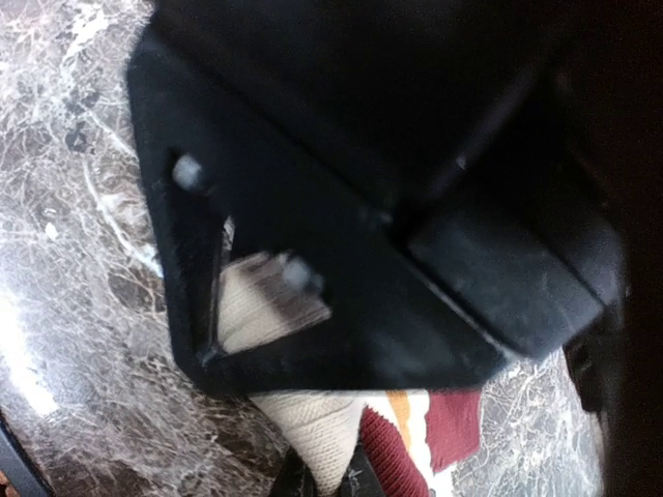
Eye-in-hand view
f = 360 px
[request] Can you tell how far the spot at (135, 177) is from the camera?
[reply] 9.3 cm.
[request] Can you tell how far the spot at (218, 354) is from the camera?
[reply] 7.4 cm.
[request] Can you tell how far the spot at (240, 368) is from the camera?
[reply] 6.9 cm.
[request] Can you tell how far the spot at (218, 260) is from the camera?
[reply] 6.3 cm.
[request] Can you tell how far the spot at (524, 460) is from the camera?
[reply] 17.0 cm.
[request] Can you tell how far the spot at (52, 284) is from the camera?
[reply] 7.6 cm.
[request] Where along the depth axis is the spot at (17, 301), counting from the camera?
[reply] 7.0 cm.
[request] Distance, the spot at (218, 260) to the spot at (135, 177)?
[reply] 5.2 cm.
